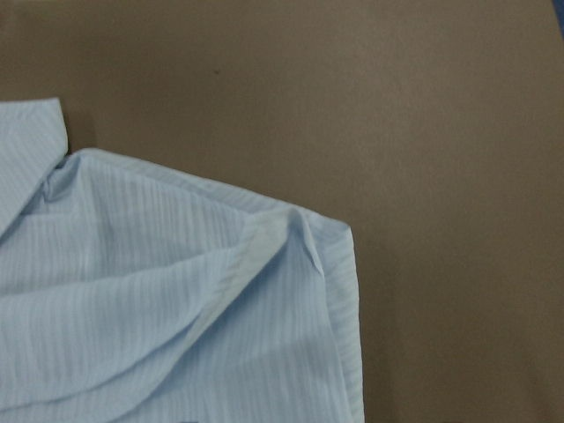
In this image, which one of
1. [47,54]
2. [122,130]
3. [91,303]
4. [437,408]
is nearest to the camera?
[437,408]

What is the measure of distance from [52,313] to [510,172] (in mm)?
267

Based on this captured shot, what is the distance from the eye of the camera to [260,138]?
0.245 meters

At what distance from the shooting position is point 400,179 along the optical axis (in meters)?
0.229

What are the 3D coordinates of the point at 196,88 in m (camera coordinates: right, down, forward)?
(-0.055, -0.077, 0.259)

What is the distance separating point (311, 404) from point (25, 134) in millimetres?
230

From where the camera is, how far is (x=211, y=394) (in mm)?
207

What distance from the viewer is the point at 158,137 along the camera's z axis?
0.829 ft

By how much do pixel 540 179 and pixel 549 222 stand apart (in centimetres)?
2.4

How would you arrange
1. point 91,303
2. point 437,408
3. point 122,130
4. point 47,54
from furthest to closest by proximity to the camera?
point 47,54 → point 122,130 → point 91,303 → point 437,408

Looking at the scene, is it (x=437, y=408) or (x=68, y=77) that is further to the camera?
(x=68, y=77)

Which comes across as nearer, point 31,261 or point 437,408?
point 437,408

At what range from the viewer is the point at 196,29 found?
0.887 feet

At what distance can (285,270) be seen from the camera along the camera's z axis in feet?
0.711

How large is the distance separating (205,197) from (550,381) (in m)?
0.199

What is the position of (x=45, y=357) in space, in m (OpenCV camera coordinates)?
(-0.130, 0.081, 0.223)

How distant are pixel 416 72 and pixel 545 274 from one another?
0.133 metres

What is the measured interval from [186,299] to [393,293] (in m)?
0.111

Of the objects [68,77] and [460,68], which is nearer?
[460,68]

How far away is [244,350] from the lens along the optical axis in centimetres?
21.0

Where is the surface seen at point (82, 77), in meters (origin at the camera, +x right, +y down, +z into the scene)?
(-0.133, -0.088, 0.270)

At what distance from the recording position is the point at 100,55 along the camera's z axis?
27.3 cm

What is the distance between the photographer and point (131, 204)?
23.9cm
